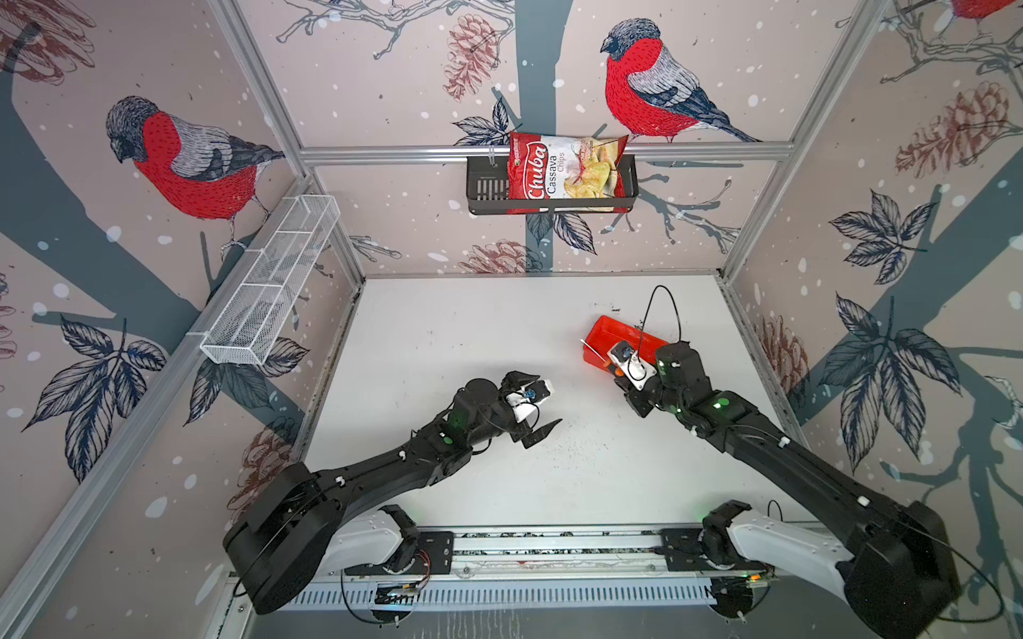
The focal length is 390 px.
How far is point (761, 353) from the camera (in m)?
1.099
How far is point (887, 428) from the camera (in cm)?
72.4
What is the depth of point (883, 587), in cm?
39.6
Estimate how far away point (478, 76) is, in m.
0.850
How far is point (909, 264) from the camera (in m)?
0.670
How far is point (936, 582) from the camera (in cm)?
40.9
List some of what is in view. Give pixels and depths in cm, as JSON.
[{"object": "red cassava chips bag", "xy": [540, 166], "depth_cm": 89.2}, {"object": "aluminium mounting rail", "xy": [588, 552], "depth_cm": 75.7}, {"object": "white wire mesh shelf", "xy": [269, 277], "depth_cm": 79.8}]
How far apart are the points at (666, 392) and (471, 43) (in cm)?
79.1
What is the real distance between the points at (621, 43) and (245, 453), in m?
1.138
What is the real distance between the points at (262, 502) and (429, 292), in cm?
82.3
